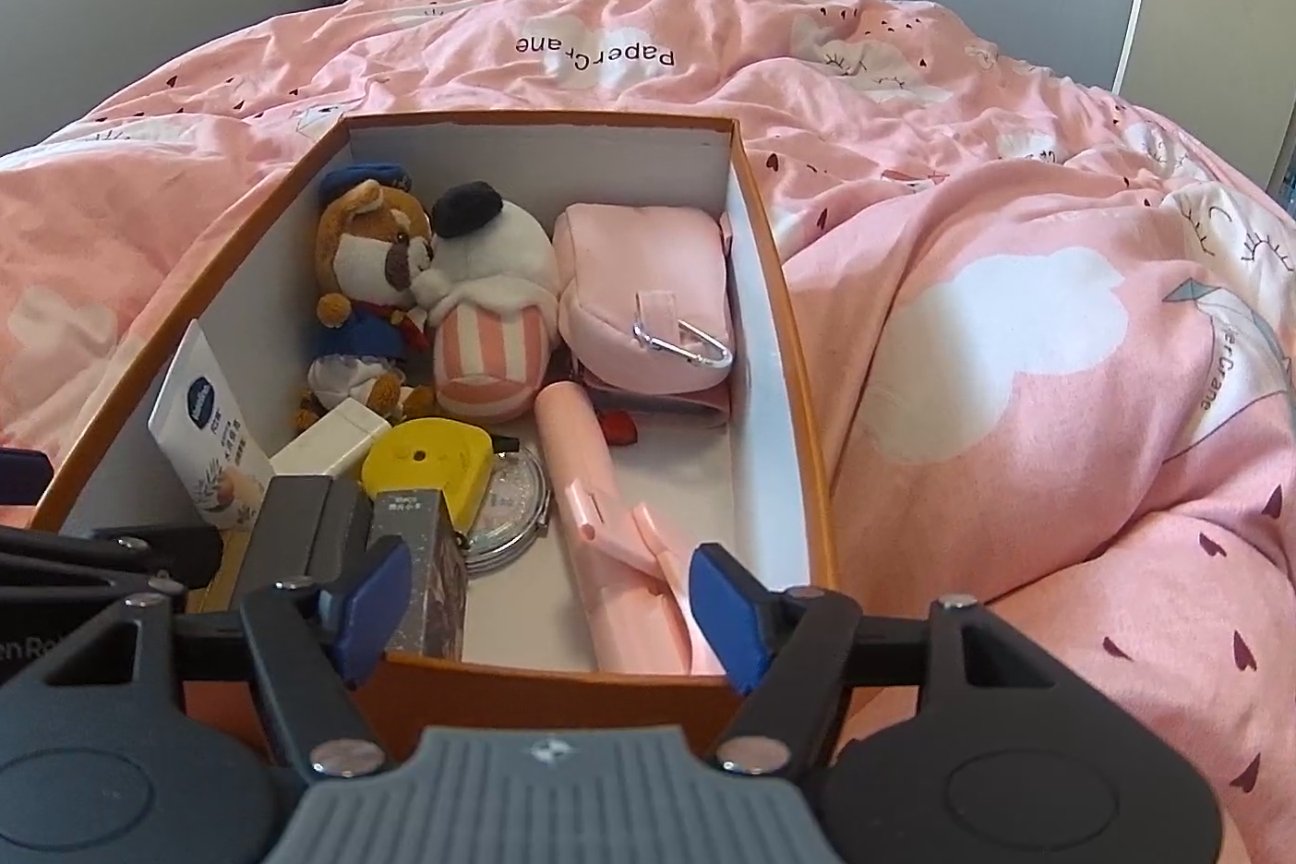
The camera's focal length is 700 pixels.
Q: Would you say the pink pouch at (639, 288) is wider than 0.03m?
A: Yes
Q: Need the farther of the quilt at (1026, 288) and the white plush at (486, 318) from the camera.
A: The white plush
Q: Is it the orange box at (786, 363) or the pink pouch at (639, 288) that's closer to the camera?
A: The orange box
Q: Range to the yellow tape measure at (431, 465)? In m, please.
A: About 0.28m
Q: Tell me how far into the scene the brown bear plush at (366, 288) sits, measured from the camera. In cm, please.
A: About 32cm
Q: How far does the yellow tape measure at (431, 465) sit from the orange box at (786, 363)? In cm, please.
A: About 15cm
